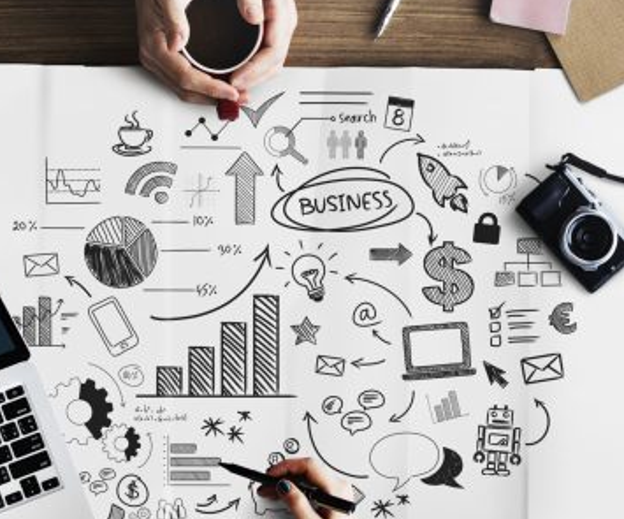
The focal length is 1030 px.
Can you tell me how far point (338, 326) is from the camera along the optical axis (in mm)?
1093

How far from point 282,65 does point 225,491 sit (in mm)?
453

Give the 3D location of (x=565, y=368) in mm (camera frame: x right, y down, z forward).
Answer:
(267, 116, 1109)

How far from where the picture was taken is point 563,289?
111 cm

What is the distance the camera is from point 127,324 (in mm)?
1072

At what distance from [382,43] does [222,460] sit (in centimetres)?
47

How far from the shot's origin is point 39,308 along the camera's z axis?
1067 millimetres

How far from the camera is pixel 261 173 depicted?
3.59 feet

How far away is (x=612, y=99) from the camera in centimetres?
113

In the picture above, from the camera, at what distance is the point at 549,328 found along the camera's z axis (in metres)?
1.11

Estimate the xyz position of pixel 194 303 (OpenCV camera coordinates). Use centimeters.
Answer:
(-12, 5, 108)

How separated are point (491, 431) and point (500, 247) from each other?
0.20 m

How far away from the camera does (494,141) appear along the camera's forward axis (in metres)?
1.12

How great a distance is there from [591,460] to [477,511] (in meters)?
0.13

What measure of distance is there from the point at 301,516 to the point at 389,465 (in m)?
0.11

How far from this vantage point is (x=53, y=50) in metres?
1.09

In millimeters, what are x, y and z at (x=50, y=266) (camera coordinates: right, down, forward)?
(-277, 7, 1073)

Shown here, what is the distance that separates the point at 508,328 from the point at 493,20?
12.9 inches
